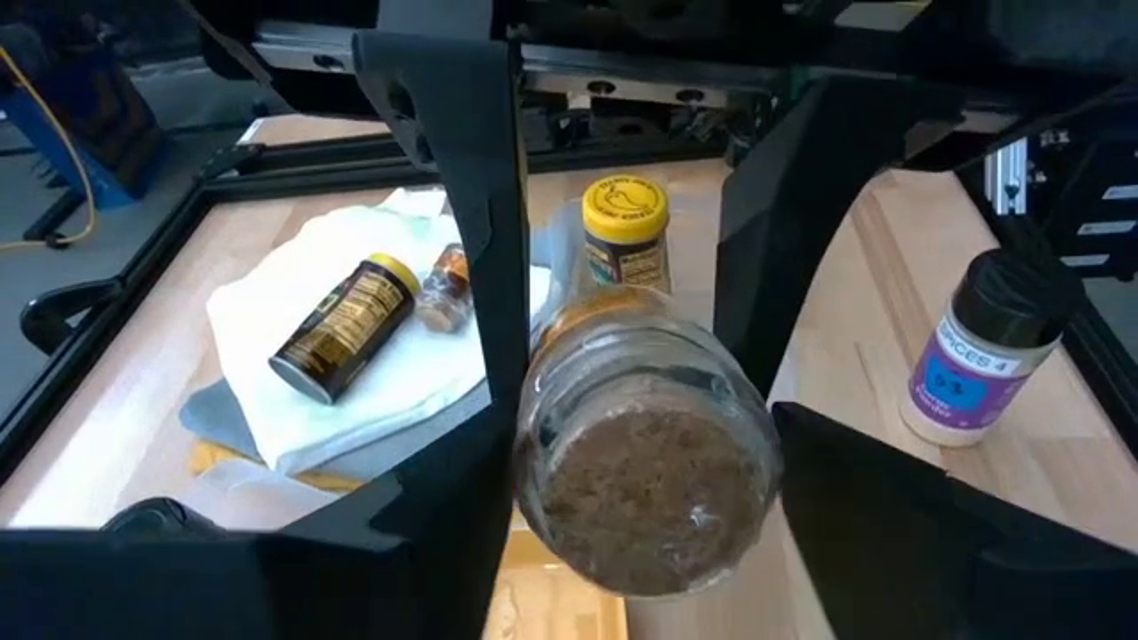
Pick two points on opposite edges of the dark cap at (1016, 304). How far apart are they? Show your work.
Actual size: about 4.2 cm
Edge pixels: (1009, 345), (1025, 258)
Size in pixels = sqrt((1025 - 1009)^2 + (345 - 258)^2) = 88 px
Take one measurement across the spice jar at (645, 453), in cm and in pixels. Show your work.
Actual size: about 4.4 cm
Edge pixels: (534, 365), (754, 541)
Size in pixels = sqrt((754 - 534)^2 + (541 - 365)^2) = 282 px
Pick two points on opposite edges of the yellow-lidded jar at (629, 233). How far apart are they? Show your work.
Actual size: about 4.5 cm
Edge pixels: (586, 235), (666, 233)
Size in pixels = sqrt((666 - 586)^2 + (235 - 233)^2) = 80 px
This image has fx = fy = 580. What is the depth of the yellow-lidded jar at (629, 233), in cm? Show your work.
Distance = focal length * actual size / size in pixels = 580 * 4.5 / 80 = 32.6 cm
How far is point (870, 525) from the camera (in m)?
0.072
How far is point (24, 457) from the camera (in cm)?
41.5
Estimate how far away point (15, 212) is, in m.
2.407
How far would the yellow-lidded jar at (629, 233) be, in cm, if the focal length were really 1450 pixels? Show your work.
Distance = focal length * actual size / size in pixels = 1450 * 4.5 / 80 = 81.6 cm
